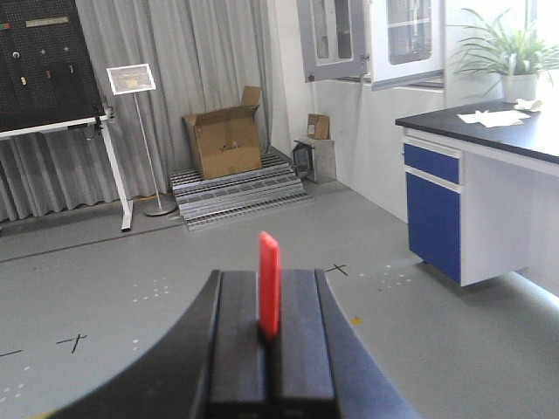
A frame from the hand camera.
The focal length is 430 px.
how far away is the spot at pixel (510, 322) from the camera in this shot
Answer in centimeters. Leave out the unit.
170.8

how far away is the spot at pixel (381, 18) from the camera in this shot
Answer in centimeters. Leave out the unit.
187.1

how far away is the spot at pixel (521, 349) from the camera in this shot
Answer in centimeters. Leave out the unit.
156.6

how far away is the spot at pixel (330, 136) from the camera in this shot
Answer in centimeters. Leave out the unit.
358.0

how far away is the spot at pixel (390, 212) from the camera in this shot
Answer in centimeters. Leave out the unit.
286.5

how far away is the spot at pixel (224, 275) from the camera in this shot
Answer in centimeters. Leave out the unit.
11.3

